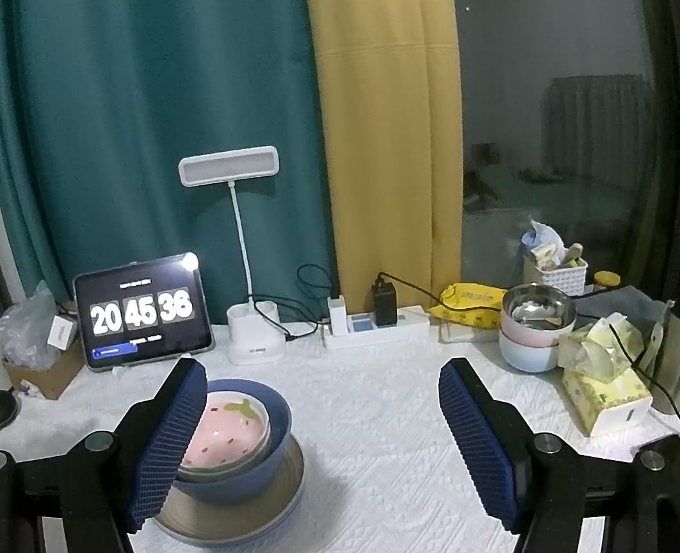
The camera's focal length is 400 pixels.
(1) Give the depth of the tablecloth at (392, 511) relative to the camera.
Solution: Approx. 371 millimetres.
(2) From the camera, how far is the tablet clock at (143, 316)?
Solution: Approx. 646 millimetres.
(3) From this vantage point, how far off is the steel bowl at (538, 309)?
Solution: Approx. 554 millimetres.
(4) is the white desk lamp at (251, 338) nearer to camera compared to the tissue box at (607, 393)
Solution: No.
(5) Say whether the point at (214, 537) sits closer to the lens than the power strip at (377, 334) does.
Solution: Yes.
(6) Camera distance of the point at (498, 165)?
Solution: Approx. 876 millimetres.
